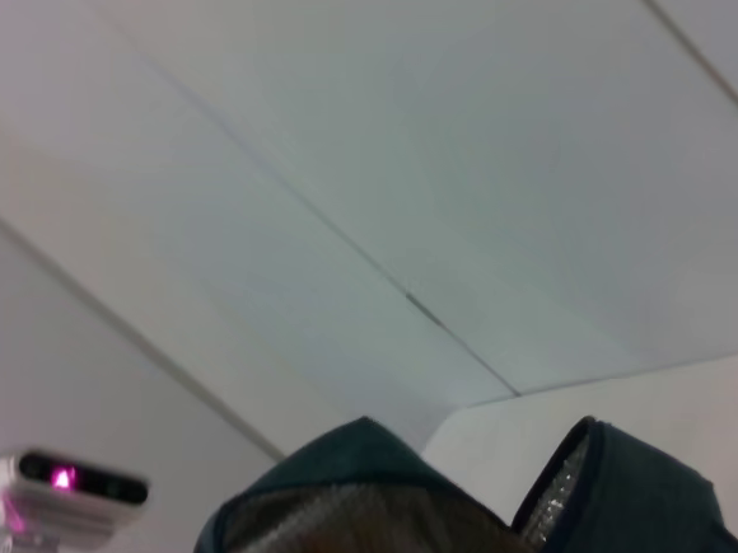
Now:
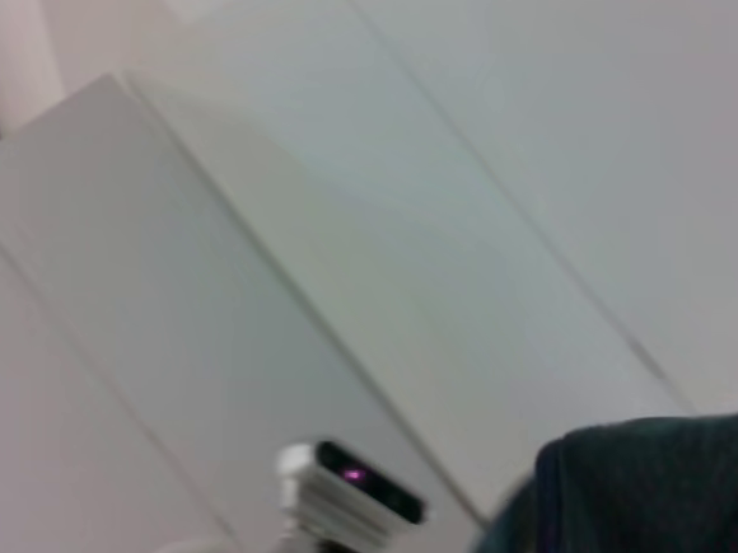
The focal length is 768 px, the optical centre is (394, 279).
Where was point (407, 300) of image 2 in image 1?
[186, 306]
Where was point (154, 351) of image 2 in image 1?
out of view
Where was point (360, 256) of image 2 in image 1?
[125, 268]
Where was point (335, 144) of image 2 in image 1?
[61, 155]
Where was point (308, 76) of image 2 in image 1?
[10, 87]
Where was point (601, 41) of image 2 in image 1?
[286, 21]
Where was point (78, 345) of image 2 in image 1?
out of view
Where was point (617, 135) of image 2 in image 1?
[330, 115]
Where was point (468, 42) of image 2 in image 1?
[161, 34]
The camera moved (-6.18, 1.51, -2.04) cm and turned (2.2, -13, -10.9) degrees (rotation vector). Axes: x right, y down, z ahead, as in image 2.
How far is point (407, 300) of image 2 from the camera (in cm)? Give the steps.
Match in image 1: (186, 306)
Lens distortion: small
With the camera's turn undone = (186, 306) rotated by (-2.2, 13, 10.9) degrees = (360, 312)
Parallax in x = 360 - 407 = -47 px
Pixels from centre = 360 - 394 = -34 px
Depth = (focal length * move right - pixels from centre * move ahead) / parallax = (768 * (-6.18) - (-34) * (-2.04)) / (-47) = (-4746.24 - 69.36) / (-47) = -4815.6 / (-47) = 102.5 cm
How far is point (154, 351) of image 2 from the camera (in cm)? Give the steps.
Match in image 1: out of view, so can't triangulate
Depth by eye: about 127.7 cm
